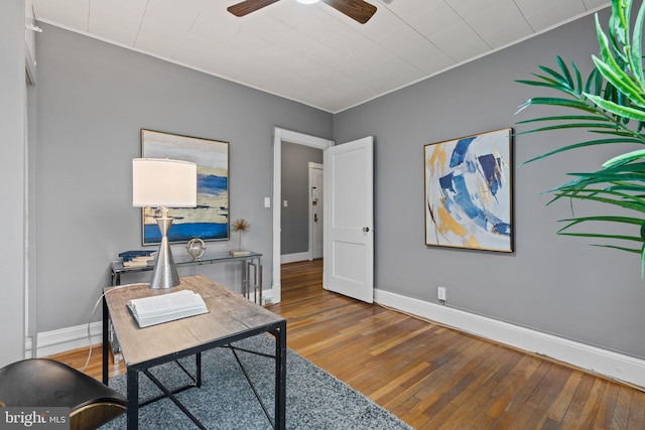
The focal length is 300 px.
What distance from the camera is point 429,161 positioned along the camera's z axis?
306 centimetres

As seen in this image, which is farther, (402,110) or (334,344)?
(402,110)

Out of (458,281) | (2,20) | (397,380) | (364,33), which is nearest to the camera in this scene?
(2,20)

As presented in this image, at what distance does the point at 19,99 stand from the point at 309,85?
2.49 metres

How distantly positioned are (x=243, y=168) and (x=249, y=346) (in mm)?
1828

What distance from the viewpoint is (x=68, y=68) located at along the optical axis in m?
2.37

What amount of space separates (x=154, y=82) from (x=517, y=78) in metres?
3.15

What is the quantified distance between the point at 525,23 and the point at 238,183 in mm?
2846

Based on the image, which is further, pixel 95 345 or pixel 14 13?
pixel 95 345

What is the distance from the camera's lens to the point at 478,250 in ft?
8.91

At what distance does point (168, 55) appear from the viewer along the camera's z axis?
276 cm

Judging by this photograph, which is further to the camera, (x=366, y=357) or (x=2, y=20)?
(x=366, y=357)

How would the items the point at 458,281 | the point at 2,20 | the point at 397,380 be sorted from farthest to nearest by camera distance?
the point at 458,281
the point at 397,380
the point at 2,20

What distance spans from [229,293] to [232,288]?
1712 mm

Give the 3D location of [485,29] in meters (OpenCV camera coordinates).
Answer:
(1.25, -1.43, 2.33)

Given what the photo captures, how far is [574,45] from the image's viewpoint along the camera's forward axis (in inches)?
86.2

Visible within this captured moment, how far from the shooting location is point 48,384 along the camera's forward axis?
1.12 m

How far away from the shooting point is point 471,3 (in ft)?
6.75

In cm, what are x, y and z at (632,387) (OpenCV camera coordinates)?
(196, 109, 192)

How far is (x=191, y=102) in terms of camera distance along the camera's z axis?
297cm

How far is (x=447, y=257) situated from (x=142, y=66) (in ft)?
10.9

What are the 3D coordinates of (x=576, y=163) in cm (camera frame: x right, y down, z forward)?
(184, -37, 219)

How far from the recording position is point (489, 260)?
2.66 m
